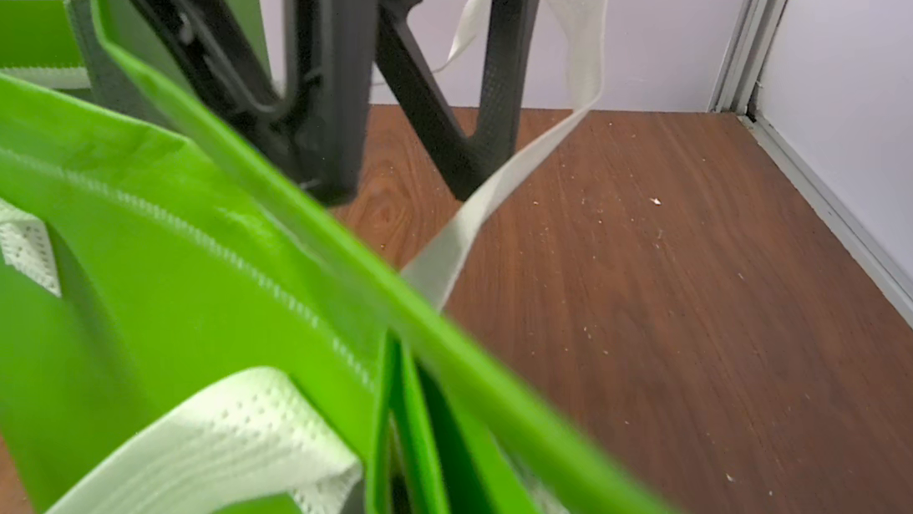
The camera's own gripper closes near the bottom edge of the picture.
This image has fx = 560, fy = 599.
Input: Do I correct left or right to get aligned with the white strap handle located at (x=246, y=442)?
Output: Left
